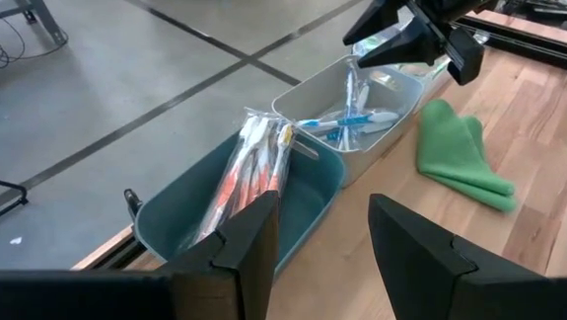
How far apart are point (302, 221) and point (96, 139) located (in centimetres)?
175.5

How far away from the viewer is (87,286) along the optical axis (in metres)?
0.036

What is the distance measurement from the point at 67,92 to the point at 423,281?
2.528 m

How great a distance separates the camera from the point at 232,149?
15.12 inches

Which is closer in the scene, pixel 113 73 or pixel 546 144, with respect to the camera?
pixel 546 144

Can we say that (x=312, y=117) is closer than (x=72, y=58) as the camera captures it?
Yes

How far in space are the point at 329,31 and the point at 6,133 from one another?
89.46 inches

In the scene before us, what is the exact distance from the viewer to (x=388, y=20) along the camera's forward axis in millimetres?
355

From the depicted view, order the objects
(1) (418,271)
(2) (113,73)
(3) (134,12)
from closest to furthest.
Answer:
(1) (418,271)
(2) (113,73)
(3) (134,12)

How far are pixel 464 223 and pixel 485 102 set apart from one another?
0.271 metres

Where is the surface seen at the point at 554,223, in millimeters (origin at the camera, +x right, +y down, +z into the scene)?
(336, 79, 378)

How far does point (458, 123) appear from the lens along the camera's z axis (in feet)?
1.508

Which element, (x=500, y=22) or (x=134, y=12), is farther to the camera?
(x=134, y=12)

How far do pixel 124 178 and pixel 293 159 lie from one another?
1415 millimetres

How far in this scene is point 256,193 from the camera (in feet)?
1.175

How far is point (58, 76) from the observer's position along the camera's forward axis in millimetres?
2237

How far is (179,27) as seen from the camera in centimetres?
273.8

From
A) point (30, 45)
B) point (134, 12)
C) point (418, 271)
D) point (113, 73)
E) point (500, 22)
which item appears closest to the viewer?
point (418, 271)

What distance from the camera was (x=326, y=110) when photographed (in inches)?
20.92

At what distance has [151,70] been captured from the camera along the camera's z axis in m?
2.269

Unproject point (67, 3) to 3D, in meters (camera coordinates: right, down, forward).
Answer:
(-2.072, -1.503, 3.111)

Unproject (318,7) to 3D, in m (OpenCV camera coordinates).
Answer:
(0.323, -1.415, 2.930)

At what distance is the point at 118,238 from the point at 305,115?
301mm
